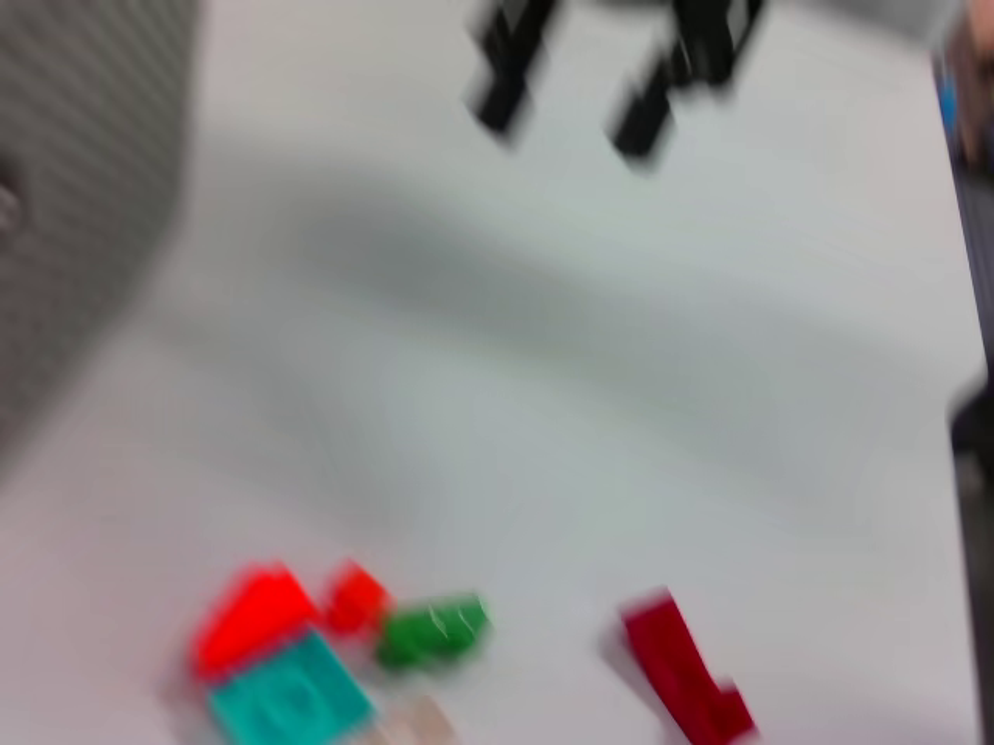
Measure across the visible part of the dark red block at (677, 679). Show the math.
Actual span ~ 1.7 cm
Edges: (657, 694), (703, 662)
Span in the image = sqrt((703 - 657)**2 + (694 - 662)**2) = 56 px
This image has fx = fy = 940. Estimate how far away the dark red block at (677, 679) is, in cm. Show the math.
Depth = focal length * actual span / span in the image = 940 * 1.7 / 56 = 28.5 cm
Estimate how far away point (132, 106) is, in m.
0.282
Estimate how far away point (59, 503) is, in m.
0.272
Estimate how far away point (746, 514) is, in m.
0.341
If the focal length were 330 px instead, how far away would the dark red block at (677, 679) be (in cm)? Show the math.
Depth = focal length * actual span / span in the image = 330 * 1.7 / 56 = 10.0 cm
